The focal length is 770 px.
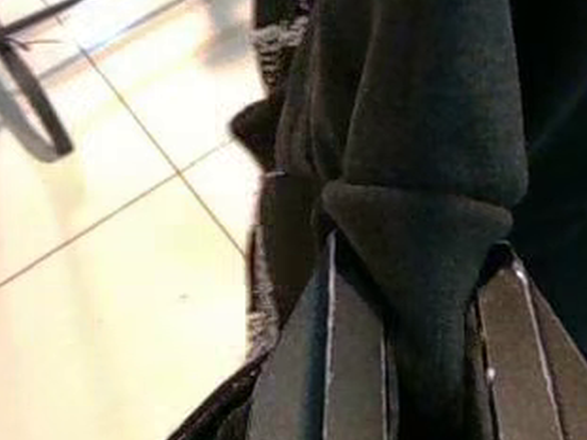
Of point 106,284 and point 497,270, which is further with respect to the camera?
point 106,284

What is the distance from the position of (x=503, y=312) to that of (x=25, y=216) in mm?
989

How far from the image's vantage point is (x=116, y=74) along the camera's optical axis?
1094 millimetres

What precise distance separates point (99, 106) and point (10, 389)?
38.7 centimetres

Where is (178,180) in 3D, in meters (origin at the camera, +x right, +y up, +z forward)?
(-0.149, 0.054, 1.012)

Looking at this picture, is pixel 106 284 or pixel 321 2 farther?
pixel 106 284

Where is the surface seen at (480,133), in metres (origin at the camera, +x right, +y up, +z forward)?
(0.019, 0.009, 0.077)

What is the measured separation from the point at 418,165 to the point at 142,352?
2.855ft

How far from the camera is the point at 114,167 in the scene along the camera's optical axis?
1026 mm

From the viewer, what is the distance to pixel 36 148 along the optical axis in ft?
3.409

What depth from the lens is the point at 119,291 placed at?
0.947 metres

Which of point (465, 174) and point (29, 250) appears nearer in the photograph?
point (465, 174)

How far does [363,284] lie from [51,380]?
0.888m

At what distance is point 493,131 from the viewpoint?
77 millimetres

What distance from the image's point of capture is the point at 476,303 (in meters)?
0.077

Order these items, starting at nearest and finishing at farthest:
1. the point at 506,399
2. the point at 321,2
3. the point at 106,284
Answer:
the point at 506,399
the point at 321,2
the point at 106,284

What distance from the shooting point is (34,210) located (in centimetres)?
100.1

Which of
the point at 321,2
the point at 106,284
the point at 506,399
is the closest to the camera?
the point at 506,399

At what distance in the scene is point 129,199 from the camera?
1.003 m

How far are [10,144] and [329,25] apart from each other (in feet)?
3.372

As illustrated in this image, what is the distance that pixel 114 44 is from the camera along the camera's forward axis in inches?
44.07

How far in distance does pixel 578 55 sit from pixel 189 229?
903 millimetres

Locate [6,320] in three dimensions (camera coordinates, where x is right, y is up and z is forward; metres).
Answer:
(-0.335, -0.115, 0.936)
